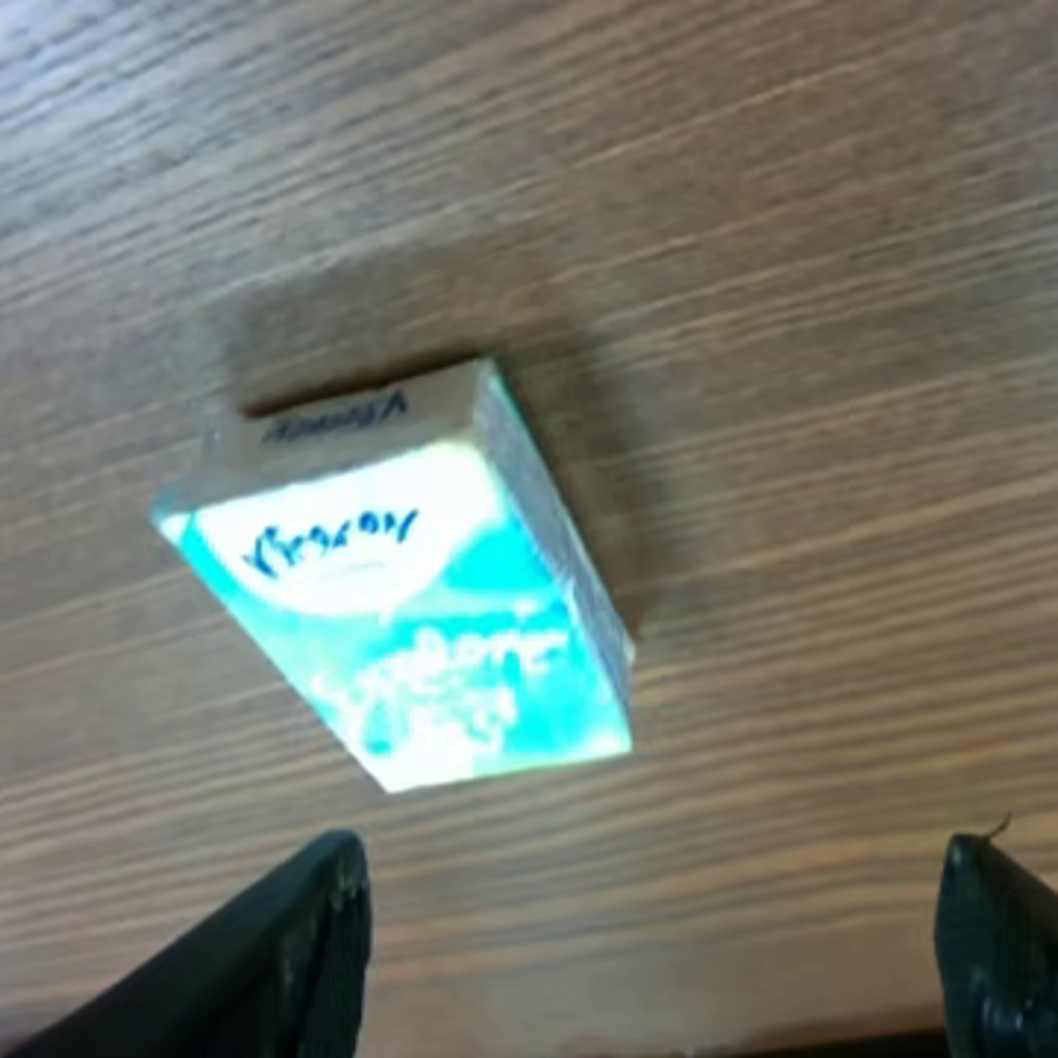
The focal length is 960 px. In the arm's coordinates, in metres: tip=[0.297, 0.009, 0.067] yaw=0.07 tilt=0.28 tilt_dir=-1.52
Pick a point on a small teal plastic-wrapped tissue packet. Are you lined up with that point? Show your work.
Small teal plastic-wrapped tissue packet: at (371, 527)
Spot straight below the gripper: (658, 420)
Offset right in the picture ≈ -0.040 m
Offset up in the picture ≈ -0.001 m
Picture right, in the arm's axes = (cos(yaw), sin(yaw)) = (cos(0.07), sin(0.07)) = (0.998, 0.070)
Picture up, in the arm's axes = (-sin(yaw), cos(yaw)) = (-0.070, 0.998)
Move = offset right · picture right + offset up · picture up = -0.040 · (0.998, 0.070) + (-0.001) · (-0.070, 0.998) = (-0.040, -0.004) m
Goal = tip + move = (0.297, 0.009) + (-0.040, -0.004) = (0.257, 0.005) m
Distance to move = √((-0.040)² + (-0.004)²) = 0.040 m
Lined up (within 0.02 m)? 0.040 ≥ 0.02, so no
